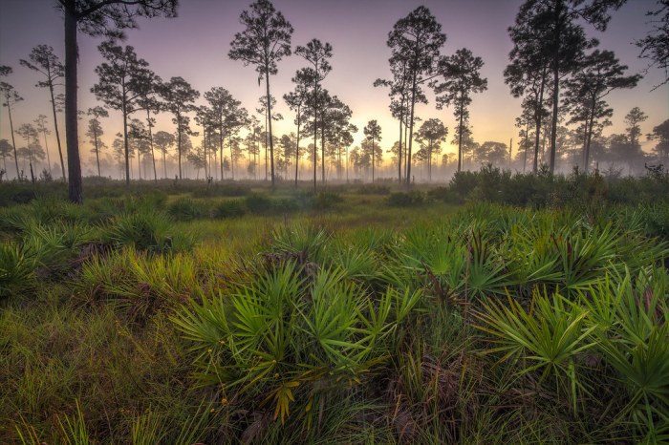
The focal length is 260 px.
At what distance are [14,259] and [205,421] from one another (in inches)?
144

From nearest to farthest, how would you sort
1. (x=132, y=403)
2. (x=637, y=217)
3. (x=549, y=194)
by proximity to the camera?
1. (x=132, y=403)
2. (x=637, y=217)
3. (x=549, y=194)

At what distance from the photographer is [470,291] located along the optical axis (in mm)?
2316

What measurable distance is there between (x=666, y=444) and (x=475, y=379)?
80cm

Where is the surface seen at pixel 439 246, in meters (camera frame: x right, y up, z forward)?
(0.98, -0.23, 2.46)

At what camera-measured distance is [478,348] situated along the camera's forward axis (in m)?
2.02

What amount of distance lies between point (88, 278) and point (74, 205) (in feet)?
21.8

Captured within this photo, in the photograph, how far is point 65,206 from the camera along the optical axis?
7.65 metres

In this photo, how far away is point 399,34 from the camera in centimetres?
2380

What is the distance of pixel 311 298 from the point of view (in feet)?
7.17

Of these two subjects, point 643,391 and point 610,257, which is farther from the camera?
point 610,257

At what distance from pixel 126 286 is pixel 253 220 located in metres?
6.84

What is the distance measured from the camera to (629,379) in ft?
4.50

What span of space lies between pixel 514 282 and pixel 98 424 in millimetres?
3170

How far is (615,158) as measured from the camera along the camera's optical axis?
74875mm

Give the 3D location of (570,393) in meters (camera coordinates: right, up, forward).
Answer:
(1.37, -1.00, 1.53)

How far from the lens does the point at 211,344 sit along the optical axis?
6.06ft

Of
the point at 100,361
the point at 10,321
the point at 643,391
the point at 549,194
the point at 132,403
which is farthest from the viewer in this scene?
the point at 549,194

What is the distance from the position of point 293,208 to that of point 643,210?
11.8 metres

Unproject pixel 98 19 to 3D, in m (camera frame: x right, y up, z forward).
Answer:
(-9.59, 8.26, 10.68)

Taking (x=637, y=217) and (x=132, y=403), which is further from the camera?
(x=637, y=217)

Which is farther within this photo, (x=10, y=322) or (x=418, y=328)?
(x=10, y=322)

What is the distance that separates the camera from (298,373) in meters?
1.68
